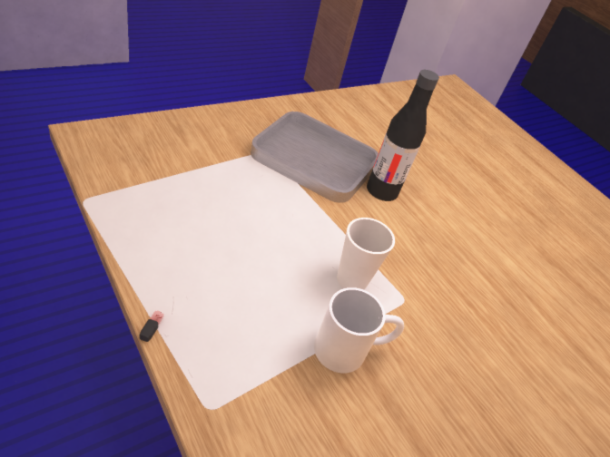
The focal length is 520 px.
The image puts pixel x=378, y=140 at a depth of 40.7 in.
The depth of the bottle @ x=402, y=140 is 32.1 in.
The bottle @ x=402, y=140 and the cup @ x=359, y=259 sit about 9.3 in from each other.
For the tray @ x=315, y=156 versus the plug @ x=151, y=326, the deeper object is the tray.
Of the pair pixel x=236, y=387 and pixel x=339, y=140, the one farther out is pixel x=339, y=140.
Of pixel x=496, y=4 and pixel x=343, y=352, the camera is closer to pixel x=343, y=352.
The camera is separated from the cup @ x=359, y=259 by 26.9 in.
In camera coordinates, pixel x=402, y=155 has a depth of 32.8 in.
